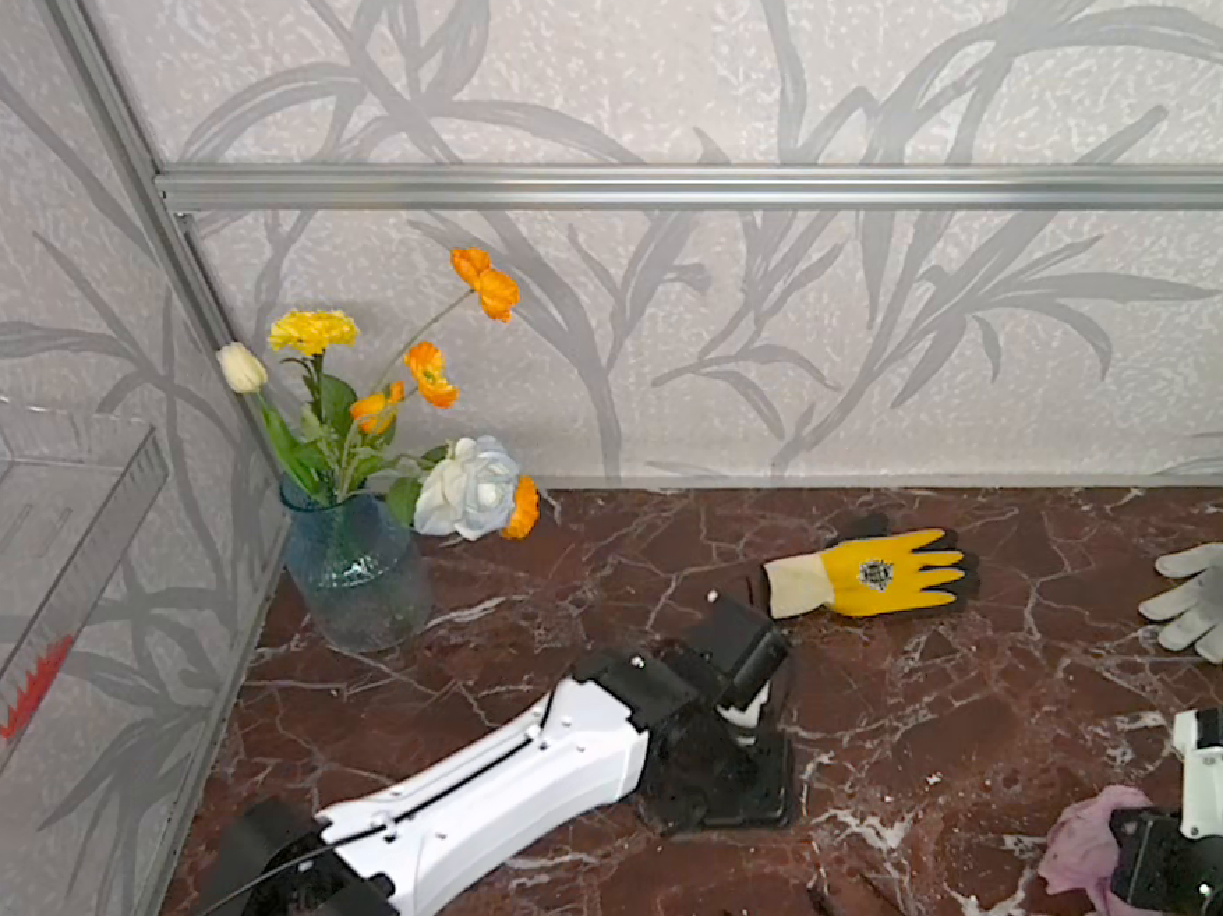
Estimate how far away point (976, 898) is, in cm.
90.9
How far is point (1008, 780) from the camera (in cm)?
98.8
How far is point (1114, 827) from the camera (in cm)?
78.8
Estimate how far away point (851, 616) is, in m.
1.100
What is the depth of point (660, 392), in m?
1.178
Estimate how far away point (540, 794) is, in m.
0.534
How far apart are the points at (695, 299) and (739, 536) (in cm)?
27.0
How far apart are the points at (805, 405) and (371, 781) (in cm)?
62.2
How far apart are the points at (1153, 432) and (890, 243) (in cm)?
42.9
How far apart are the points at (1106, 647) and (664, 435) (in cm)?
55.3
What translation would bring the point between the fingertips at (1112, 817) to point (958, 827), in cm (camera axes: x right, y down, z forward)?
-8.7, 4.6, 15.3
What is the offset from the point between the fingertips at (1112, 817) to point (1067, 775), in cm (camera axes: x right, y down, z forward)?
2.5, 0.4, 18.8
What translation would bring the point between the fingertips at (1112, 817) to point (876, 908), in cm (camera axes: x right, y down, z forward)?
-17.1, 10.4, 10.1
